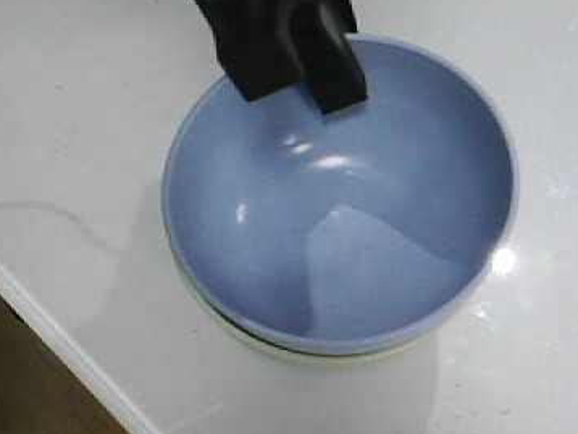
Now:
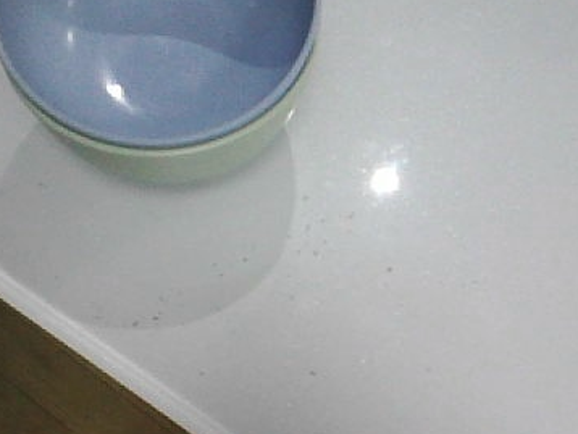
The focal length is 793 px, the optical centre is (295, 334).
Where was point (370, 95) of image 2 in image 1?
[538, 283]
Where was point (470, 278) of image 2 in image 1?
out of view
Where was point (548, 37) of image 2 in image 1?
out of view
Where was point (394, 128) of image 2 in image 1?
[560, 322]
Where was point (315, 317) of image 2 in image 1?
out of view
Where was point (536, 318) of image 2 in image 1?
out of view
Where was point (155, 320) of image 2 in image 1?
out of view
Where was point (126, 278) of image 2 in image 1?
out of view
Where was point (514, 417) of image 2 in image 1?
out of view
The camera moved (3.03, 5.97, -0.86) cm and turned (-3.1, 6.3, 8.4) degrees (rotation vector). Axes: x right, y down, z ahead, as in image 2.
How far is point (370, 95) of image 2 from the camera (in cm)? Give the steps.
In image 1: (538, 283)
Lens distortion: small
Without the rotation = (538, 283) rotated by (3.1, -6.3, -8.4) degrees = (434, 214)
Parallax in y = 214 − 95 = 119 px
Pixels from centre = 214 − 334 = -120 px
Depth = (focal length × move down − pixels from centre × move ahead) ÷ parallax = (793 × 5.97 − (-120) × (-0.86)) ÷ 119 = (4734.21 − 103.2) ÷ 119 = 4631.01 ÷ 119 = 38.9 cm
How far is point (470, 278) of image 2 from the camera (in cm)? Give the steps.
In image 1: out of view, so can't triangulate
Estimated depth ≈ 36.1 cm
